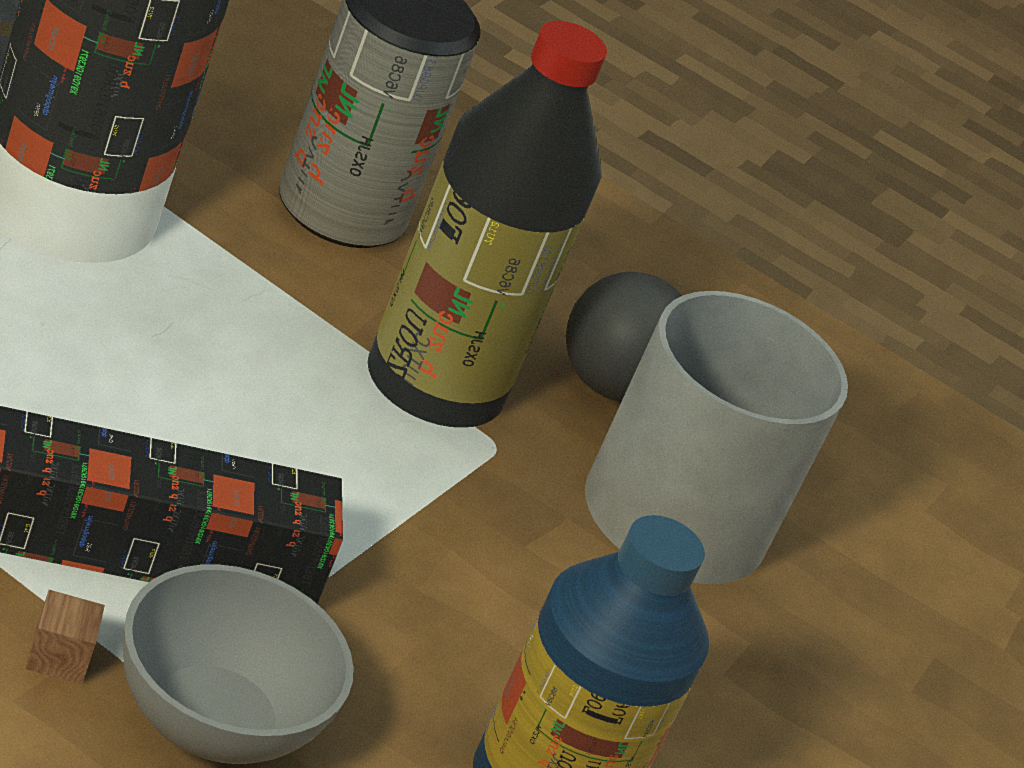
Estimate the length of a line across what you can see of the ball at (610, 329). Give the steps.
Real span ≈ 5.7 cm
Endpoints: (582, 380), (642, 273)
Span in pixels = √((642 − 582)² + (380 − 273)²) = 123 px
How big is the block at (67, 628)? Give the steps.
Real span ≈ 3.2 cm
Endpoints: (54, 676), (76, 597)
Span in pixels = √((76 − 54)² + (676 − 597)²) = 82 px
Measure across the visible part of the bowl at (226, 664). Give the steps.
Real span ≈ 9.0 cm
Endpoints: (124, 664), (352, 664)
Span in pixels = 352 − 124 = 228 px
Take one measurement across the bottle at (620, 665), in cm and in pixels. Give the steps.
Real span ≈ 6.4 cm
Endpoints: (533, 625), (686, 695)
Span in pixels = √((686 − 533)² + (695 − 625)²) = 168 px
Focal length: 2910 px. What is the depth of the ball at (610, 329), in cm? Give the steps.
Depth = focal length × real span / span in pixels = 2910 × 5.7 / 123 = 134.9 cm
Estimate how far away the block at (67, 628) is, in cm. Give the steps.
Depth = focal length × real span / span in pixels = 2910 × 3.2 / 82 = 113.6 cm
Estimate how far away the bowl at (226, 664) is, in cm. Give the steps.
Depth = focal length × real span / span in pixels = 2910 × 9.0 / 228 = 114.9 cm
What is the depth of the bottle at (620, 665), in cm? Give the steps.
Depth = focal length × real span / span in pixels = 2910 × 6.4 / 168 = 110.9 cm
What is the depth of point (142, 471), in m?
1.162
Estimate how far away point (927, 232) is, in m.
3.154
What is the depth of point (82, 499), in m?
1.149
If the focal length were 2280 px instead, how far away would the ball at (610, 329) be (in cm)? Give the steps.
Depth = focal length × real span / span in pixels = 2280 × 5.7 / 123 = 105.7 cm
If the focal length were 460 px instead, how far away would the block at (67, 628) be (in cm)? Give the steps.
Depth = focal length × real span / span in pixels = 460 × 3.2 / 82 = 18.0 cm
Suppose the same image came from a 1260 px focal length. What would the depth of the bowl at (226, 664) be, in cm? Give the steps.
Depth = focal length × real span / span in pixels = 1260 × 9.0 / 228 = 49.7 cm
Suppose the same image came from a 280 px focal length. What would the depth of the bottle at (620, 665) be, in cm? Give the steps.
Depth = focal length × real span / span in pixels = 280 × 6.4 / 168 = 10.7 cm
